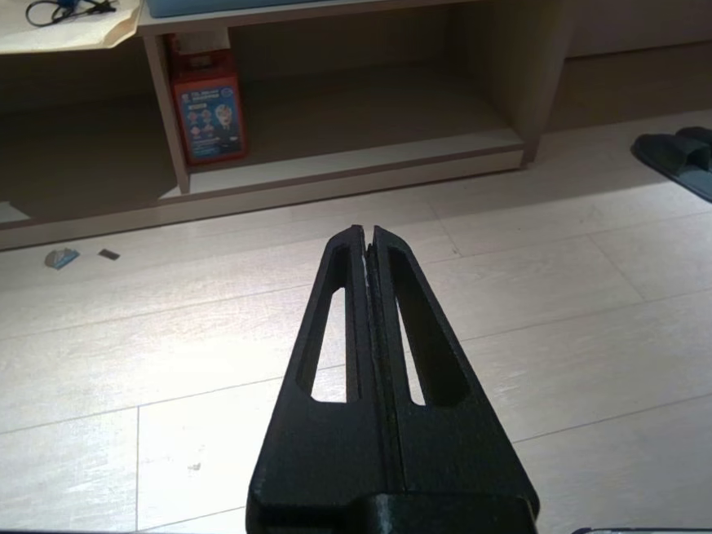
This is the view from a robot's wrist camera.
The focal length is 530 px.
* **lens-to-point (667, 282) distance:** 105.9 centimeters
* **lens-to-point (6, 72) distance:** 125.7 centimeters
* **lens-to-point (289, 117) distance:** 131.2 centimeters
